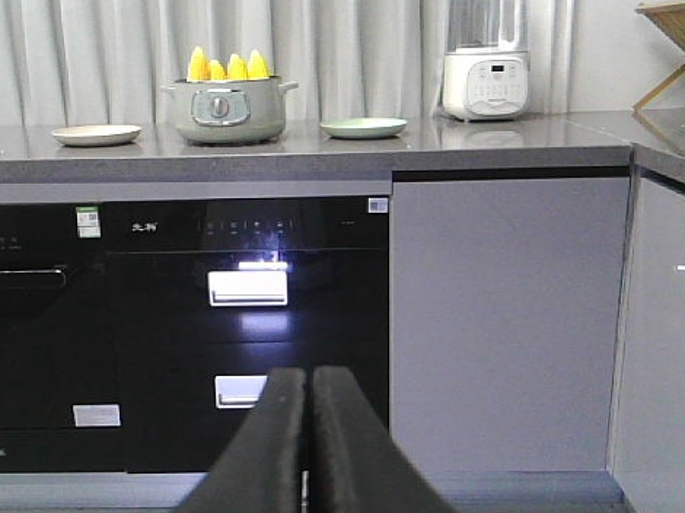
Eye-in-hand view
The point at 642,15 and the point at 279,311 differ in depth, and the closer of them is the point at 279,311.
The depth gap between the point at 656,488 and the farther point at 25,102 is 0.63 m.
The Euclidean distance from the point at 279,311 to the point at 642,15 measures 1.26 m.
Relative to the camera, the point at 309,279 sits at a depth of 1.50 m.
